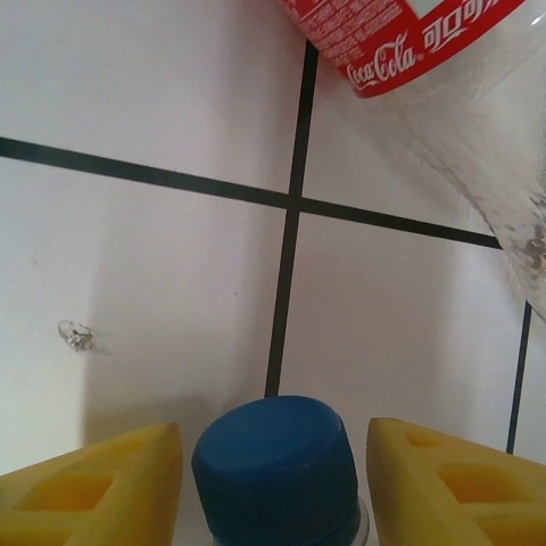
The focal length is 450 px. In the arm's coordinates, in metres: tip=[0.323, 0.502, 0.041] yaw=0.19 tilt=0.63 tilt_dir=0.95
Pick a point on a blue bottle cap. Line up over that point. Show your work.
Blue bottle cap: at (276, 465)
Spot straight below the gripper: (272, 443)
Error right in the picture ~ -0.008 m
Error up in the picture ~ 0.004 m
Picture right, in the arm's axes = (cos(yaw), sin(yaw)) = (cos(0.19), sin(0.19)) = (0.982, 0.189)
Picture up, in the arm's axes = (-sin(yaw), cos(yaw)) = (-0.189, 0.982)
Move = error right * picture right + error up * picture up = -0.008 * (0.982, 0.189) + 0.004 * (-0.189, 0.982) = (-0.009, 0.002) m
Goal = tip + move = (0.323, 0.502) + (-0.009, 0.002) = (0.314, 0.504) m
Length of the move = sqrt((-0.009)**2 + 0.002**2) = 0.009 m
Lined up to begin with (within 0.02 m)? 0.009 < 0.02, so yes
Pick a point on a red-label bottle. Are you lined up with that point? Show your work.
Red-label bottle: at (468, 115)
Spot straight below the gripper: (272, 443)
Error right in the picture ~ 0.081 m
Error up in the picture ~ 0.082 m
Picture right, in the arm's axes = (cos(yaw), sin(yaw)) = (cos(0.19), sin(0.19)) = (0.982, 0.189)
Picture up, in the arm's axes = (-sin(yaw), cos(yaw)) = (-0.189, 0.982)
Move = error right * picture right + error up * picture up = 0.081 * (0.982, 0.189) + 0.082 * (-0.189, 0.982) = (0.064, 0.096) m
Goal = tip + move = (0.323, 0.502) + (0.064, 0.096) = (0.387, 0.598) m
Length of the move = sqrt(0.064**2 + 0.096**2) = 0.115 m
Lined up (within 0.02 m)? 0.115 >= 0.02, so no
